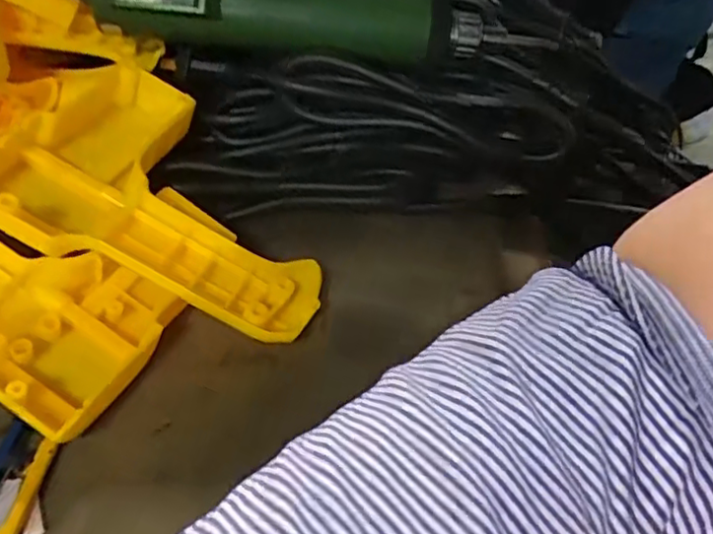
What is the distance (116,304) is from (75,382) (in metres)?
0.036

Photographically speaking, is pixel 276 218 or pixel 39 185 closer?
pixel 39 185

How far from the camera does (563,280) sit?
161 millimetres

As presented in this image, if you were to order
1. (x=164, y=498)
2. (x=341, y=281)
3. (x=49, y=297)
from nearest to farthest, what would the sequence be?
(x=164, y=498) < (x=49, y=297) < (x=341, y=281)

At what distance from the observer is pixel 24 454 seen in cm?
25.7

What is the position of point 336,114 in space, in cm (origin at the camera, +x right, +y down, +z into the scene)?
(-1.0, -7.9, 33.7)

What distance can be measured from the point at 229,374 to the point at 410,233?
0.115 metres

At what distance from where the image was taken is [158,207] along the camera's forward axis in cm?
29.0

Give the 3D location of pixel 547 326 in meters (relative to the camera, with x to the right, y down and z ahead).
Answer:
(0.048, 0.015, 0.162)

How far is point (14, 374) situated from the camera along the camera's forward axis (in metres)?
0.263

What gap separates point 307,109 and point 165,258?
10.9 cm

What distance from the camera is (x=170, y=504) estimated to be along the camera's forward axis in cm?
24.7

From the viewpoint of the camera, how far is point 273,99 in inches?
13.33

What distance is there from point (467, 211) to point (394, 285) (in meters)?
0.064

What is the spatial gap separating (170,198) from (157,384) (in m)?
0.087

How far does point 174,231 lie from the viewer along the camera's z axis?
11.42 inches

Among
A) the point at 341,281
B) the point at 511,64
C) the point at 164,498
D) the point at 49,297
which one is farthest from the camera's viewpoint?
the point at 511,64

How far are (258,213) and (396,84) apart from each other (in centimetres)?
9.6

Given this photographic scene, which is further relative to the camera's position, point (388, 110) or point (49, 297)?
point (388, 110)

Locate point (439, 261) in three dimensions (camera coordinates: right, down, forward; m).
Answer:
(0.041, -0.003, 0.322)

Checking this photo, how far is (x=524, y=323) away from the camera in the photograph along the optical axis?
6.52 inches

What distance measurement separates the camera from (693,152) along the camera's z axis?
174.0 cm
